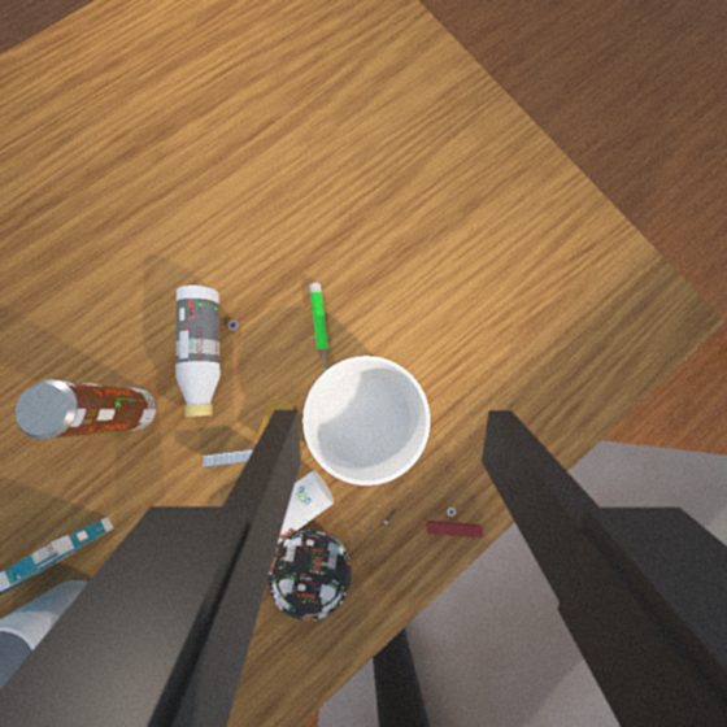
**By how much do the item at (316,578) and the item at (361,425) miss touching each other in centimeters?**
7.4 centimetres

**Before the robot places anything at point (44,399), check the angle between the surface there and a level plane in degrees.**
0 deg

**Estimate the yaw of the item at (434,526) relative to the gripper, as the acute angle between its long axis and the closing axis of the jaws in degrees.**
5 deg

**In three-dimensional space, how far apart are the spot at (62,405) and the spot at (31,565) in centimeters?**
17.4 centimetres

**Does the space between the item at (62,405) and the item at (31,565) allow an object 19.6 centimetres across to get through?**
no

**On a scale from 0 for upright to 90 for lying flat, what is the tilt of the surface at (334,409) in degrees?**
90 deg

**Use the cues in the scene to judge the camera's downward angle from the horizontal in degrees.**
82 deg

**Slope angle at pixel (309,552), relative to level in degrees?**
0 deg

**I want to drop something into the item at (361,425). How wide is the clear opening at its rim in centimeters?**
13.3 centimetres

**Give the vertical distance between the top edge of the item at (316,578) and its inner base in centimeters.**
2.0 centimetres

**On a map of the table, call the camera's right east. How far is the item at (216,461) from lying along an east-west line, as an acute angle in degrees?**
7 deg

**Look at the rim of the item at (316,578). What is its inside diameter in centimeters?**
8.7 centimetres

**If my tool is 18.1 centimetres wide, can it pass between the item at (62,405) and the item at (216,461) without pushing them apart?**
no

